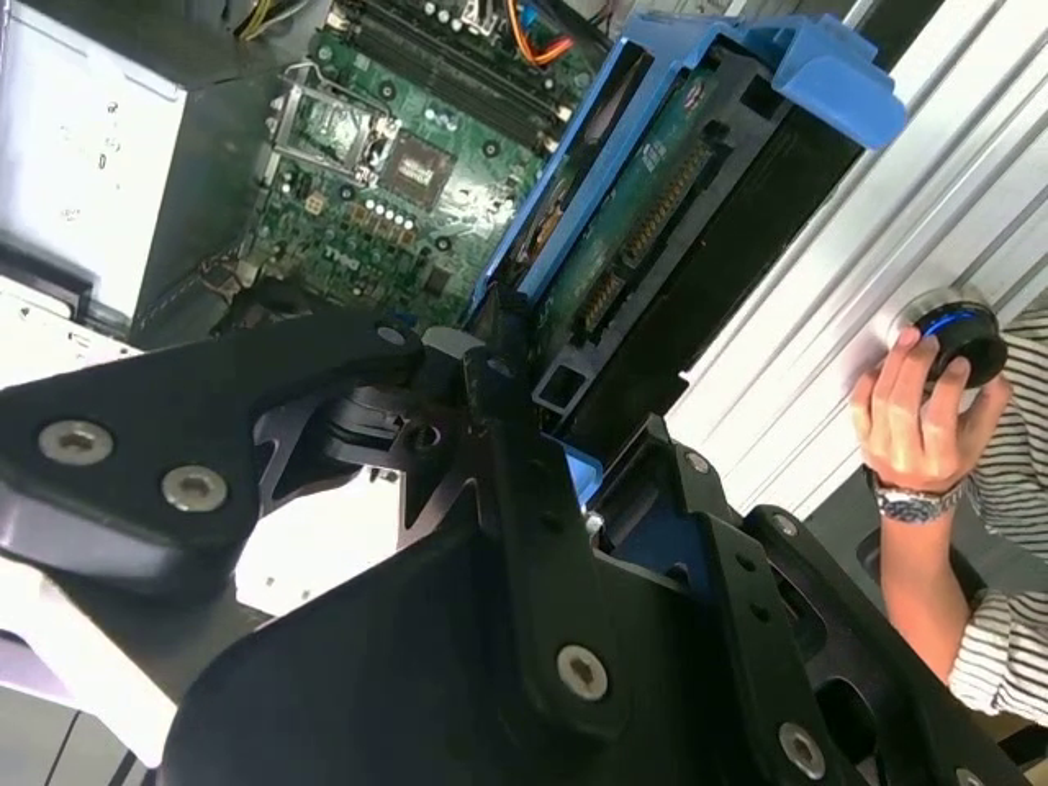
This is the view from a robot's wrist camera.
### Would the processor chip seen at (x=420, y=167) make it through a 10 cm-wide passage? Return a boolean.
true

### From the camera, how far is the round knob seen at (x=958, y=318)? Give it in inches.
Its depth is about 18.4 in.

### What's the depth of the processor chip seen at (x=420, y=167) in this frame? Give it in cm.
Roughly 44.1 cm from the viewpoint.

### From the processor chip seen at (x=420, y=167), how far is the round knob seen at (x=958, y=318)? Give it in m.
My estimate is 0.400 m.

